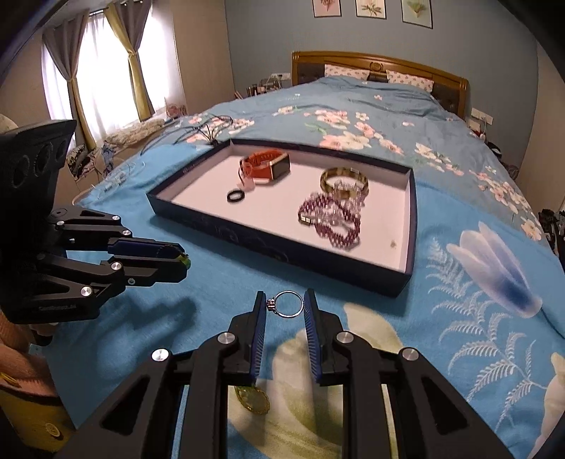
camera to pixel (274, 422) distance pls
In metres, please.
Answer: Maybe 0.099 m.
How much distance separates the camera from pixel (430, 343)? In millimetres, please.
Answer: Roughly 121 mm from the viewpoint.
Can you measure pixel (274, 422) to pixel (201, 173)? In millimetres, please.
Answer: Looks like 326 mm.
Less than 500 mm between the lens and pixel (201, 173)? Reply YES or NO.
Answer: YES
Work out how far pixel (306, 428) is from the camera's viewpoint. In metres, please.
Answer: Its depth is about 0.095 m.
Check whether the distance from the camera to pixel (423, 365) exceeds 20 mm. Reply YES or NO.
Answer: YES
